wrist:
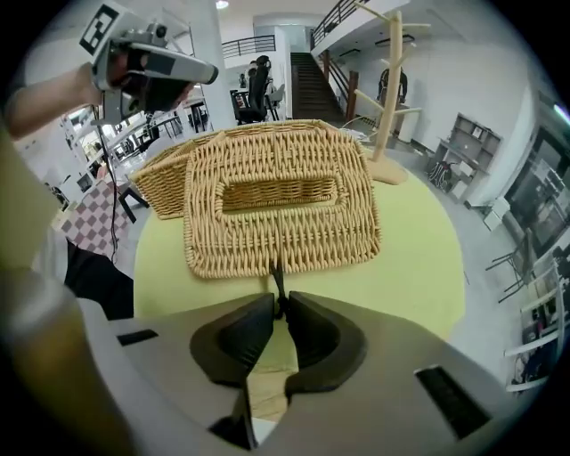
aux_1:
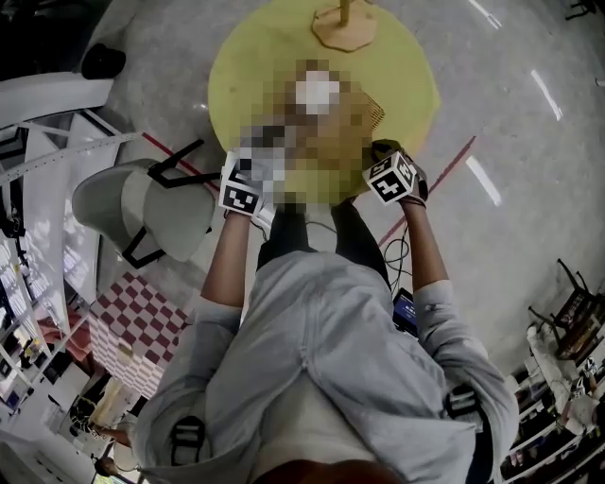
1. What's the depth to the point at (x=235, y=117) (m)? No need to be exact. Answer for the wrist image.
1.4
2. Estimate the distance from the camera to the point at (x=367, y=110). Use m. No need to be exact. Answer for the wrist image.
3.2
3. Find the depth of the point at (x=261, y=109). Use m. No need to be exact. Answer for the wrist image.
1.4
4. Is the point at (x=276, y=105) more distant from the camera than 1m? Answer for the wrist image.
Yes
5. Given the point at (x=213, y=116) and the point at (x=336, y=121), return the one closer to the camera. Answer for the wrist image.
point at (x=213, y=116)
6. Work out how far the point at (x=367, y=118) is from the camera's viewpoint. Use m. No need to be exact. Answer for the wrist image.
3.4
